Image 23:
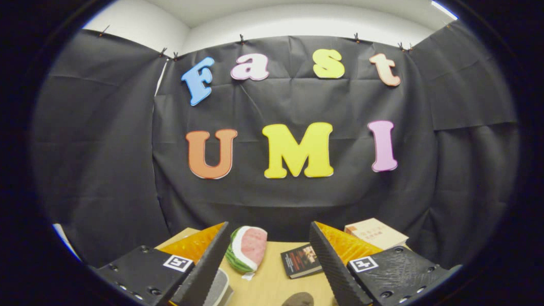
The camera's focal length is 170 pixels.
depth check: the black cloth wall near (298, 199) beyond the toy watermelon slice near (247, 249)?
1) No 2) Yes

2)

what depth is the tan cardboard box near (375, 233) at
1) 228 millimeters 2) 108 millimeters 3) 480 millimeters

3)

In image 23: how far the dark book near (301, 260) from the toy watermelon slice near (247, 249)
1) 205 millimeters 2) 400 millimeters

1)

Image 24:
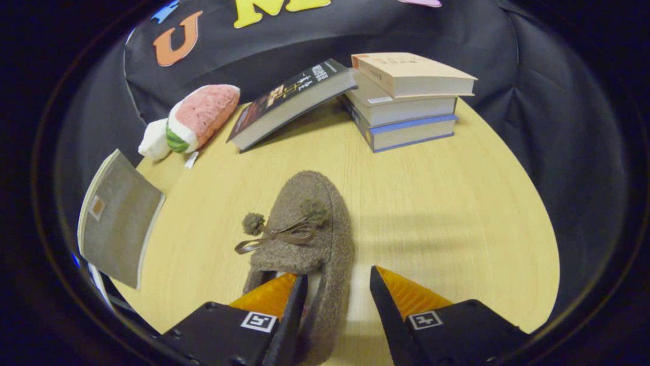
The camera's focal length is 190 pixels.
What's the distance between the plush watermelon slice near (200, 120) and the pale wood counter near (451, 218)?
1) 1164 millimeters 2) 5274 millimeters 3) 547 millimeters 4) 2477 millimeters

3)

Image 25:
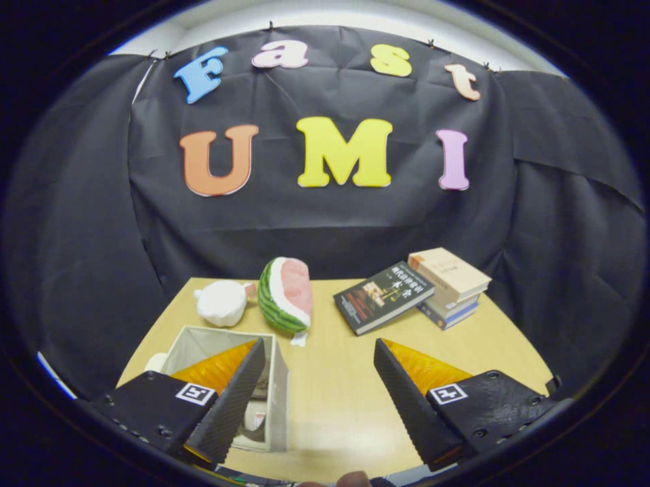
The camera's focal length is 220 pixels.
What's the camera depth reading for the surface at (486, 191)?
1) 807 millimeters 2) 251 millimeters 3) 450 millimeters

1)

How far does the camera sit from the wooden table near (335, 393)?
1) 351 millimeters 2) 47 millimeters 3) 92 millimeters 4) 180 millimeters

1)

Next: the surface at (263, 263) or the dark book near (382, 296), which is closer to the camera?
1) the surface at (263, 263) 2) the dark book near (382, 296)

2)

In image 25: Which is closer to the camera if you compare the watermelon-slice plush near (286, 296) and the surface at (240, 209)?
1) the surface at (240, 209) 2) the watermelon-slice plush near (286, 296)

2)

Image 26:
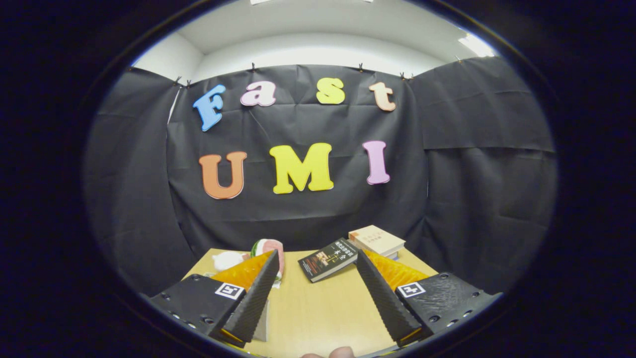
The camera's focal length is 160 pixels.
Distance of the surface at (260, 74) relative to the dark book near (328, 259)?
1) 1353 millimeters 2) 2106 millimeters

1)

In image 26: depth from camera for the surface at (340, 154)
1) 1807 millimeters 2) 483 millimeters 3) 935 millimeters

3)

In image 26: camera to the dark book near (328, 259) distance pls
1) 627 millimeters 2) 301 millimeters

1)

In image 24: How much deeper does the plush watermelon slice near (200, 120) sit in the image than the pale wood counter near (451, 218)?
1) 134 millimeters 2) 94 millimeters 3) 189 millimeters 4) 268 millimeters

3)

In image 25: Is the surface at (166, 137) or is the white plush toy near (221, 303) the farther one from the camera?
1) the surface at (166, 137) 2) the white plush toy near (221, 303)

1)

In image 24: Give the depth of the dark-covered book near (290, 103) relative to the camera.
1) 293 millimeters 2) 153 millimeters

1)

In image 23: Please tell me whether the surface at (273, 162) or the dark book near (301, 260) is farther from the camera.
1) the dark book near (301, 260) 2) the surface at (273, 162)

2)

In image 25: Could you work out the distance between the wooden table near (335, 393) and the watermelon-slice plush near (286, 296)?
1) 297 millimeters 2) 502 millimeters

1)

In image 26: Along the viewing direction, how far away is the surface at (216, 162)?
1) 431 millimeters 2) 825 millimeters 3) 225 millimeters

2)

